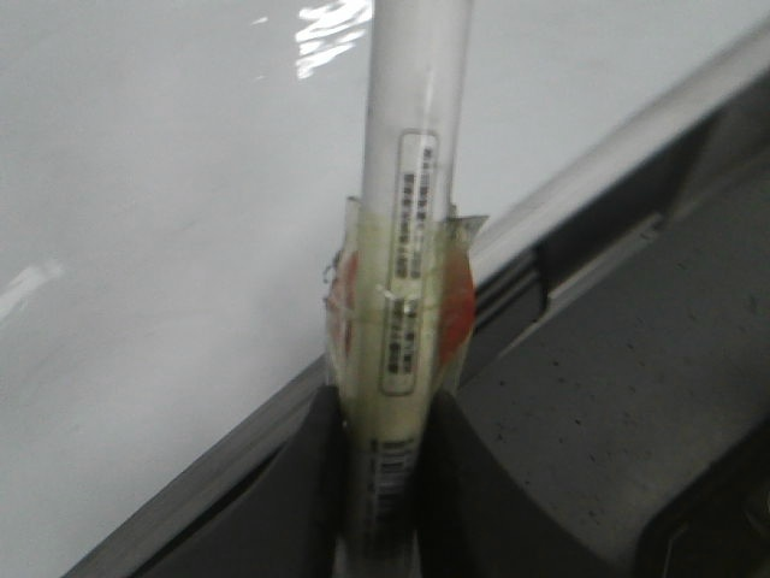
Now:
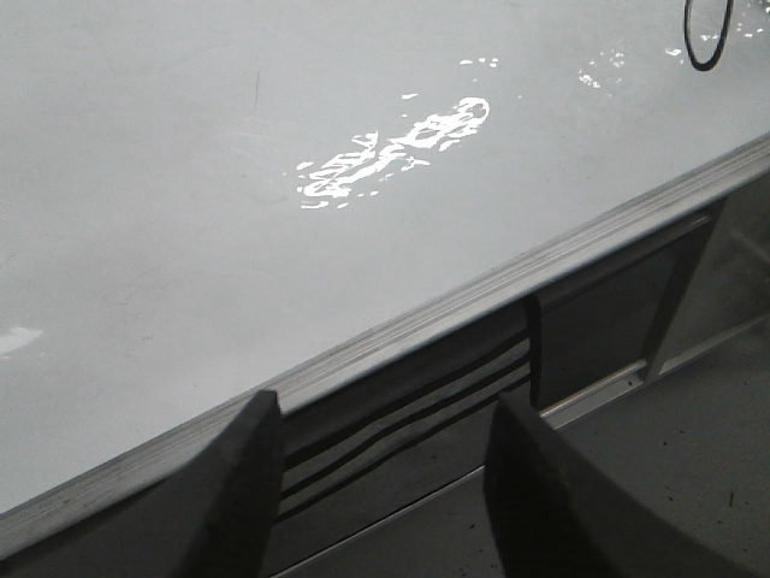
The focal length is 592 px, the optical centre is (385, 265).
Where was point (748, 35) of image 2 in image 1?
out of view
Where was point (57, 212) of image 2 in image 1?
out of view
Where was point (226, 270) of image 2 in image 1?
[127, 342]
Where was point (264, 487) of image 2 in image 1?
on the gripper
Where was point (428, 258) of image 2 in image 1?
hidden
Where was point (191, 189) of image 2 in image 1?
[39, 266]
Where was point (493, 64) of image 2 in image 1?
out of view
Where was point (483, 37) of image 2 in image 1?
out of view
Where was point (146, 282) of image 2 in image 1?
[34, 388]
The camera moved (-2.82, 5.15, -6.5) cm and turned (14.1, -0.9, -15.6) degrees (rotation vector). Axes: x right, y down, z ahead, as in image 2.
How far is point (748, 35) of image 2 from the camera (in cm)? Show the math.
Same point in image 1: out of view, so can't triangulate
Depth: about 30.5 cm
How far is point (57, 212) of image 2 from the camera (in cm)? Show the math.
Same point in image 1: out of view, so can't triangulate
Depth: about 25.2 cm
